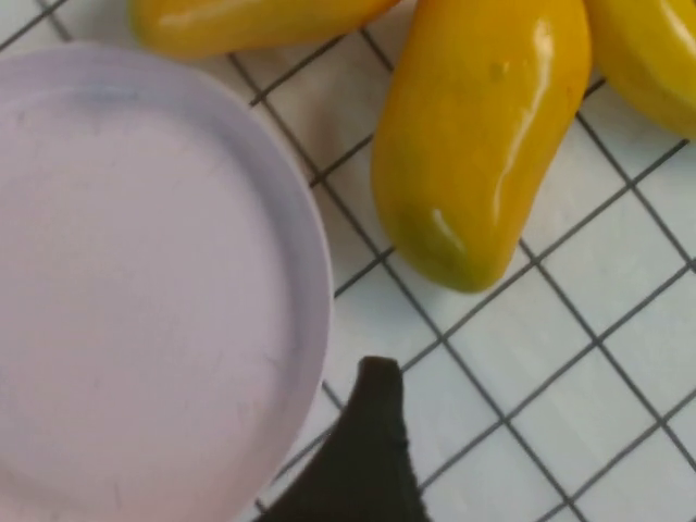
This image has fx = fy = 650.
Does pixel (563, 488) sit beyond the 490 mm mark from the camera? no
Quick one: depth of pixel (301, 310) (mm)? 257 mm
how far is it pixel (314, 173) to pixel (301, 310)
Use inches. 2.1 in
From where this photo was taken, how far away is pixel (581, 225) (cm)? 25.9 cm
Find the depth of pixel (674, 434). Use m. 0.257 m
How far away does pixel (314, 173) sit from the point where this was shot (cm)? 26.0 cm
